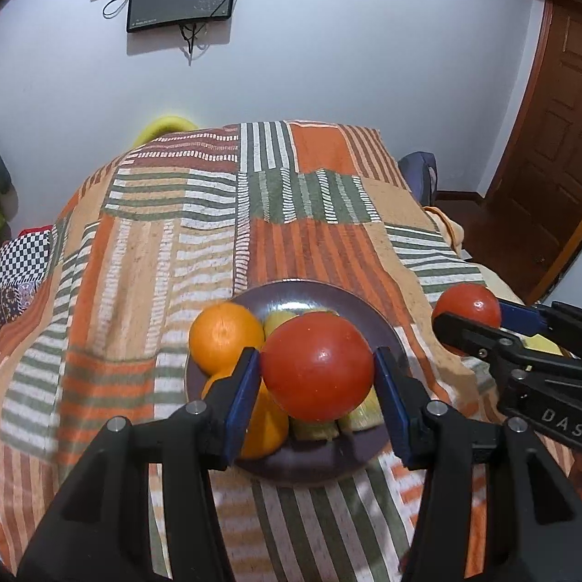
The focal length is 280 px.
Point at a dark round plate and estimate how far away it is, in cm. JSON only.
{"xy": [298, 463], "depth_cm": 18.3}
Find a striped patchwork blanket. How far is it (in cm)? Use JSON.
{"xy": [189, 221], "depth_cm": 33.9}
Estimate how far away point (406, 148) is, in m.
1.446
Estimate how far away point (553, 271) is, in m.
0.934
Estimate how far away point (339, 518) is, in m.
0.153
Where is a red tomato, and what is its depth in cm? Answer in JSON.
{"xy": [316, 359], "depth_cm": 10.3}
